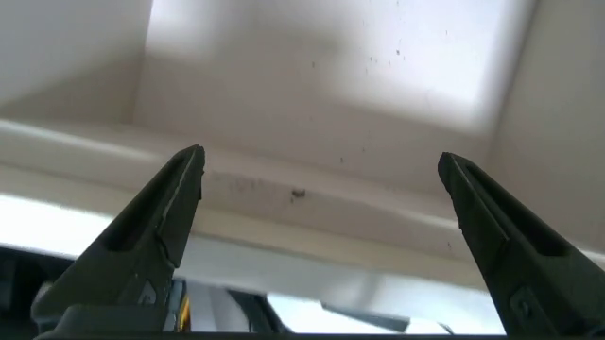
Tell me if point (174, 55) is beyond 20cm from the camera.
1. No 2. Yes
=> 2
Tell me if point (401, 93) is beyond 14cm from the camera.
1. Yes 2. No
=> 1
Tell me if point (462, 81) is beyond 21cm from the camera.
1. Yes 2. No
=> 1
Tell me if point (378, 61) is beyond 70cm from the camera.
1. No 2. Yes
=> 1
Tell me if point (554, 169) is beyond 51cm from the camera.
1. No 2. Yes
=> 1
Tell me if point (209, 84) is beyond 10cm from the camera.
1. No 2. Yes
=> 2
